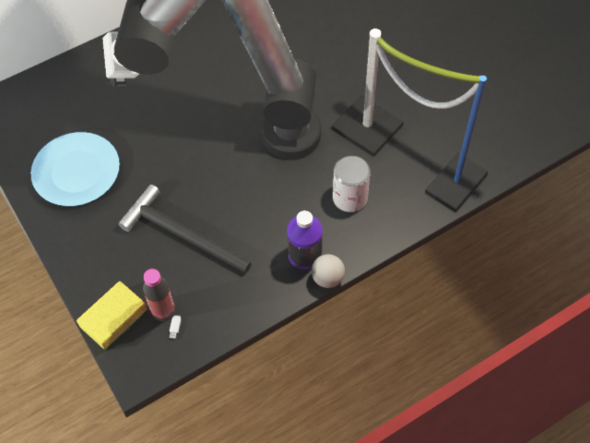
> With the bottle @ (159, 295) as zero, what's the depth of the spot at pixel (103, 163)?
approx. 28 cm
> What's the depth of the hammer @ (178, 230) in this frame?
approx. 185 cm
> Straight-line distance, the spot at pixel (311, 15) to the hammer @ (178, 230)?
approx. 67 cm
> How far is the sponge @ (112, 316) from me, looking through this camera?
approx. 174 cm
